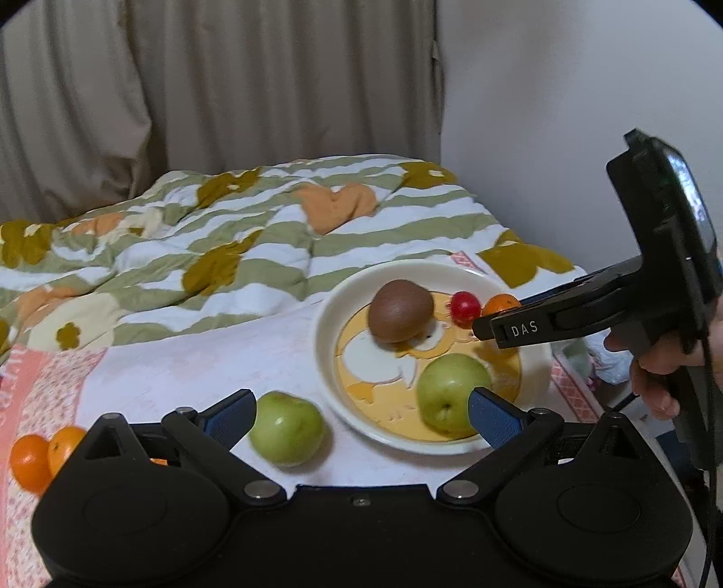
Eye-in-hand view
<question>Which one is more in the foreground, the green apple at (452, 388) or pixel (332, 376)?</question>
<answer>The green apple at (452, 388)</answer>
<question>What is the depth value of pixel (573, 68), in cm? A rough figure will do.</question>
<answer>52 centimetres</answer>
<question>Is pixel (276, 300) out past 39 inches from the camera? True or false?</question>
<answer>False</answer>
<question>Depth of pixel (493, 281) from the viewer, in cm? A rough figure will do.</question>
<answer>31 centimetres</answer>
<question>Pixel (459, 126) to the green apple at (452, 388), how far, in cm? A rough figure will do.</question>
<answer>117 centimetres</answer>
